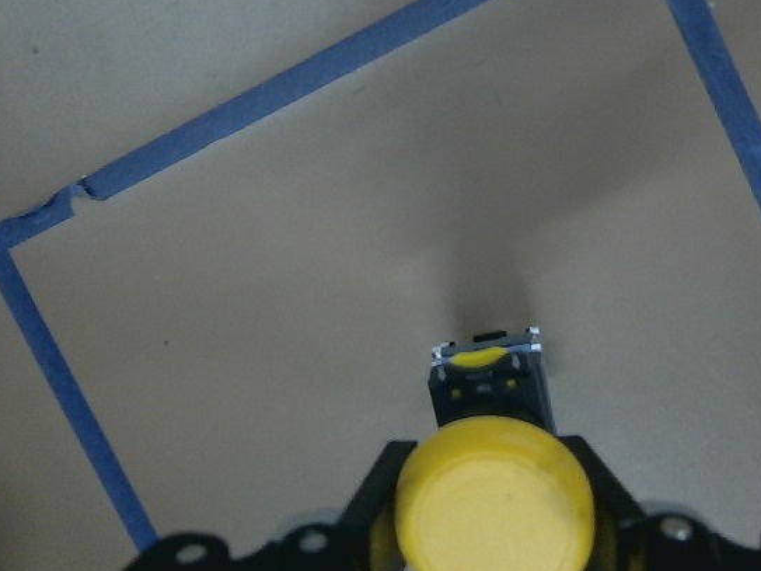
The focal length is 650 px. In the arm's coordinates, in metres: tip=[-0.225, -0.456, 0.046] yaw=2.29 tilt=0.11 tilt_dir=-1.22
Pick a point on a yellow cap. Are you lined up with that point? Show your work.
Yellow cap: pixel (501, 505)
Where the gripper would land: (483, 476)
Error right in the picture ≈ 0.005 m
Error up in the picture ≈ 0.005 m (as if seen from straight overhead; perspective puts the point's pixel below the landing spot)
Picture right, in the arm's axes = (cos(yaw), sin(yaw)) = (cos(2.29), sin(2.29)) = (-0.659, 0.752)
Picture up, in the arm's axes = (-sin(yaw), cos(yaw)) = (-0.752, -0.659)
Move = error right · picture right + error up · picture up = 0.005 · (-0.659, 0.752) + 0.005 · (-0.752, -0.659) = (-0.007, 0.000) m
New position = tip + move = (-0.225, -0.456) + (-0.007, 0.000) = (-0.232, -0.456) m
Distance to move = √((-0.007)² + 0.000²) = 0.007 m
Lined up (within 0.02 m)? 0.007 < 0.02, so yes
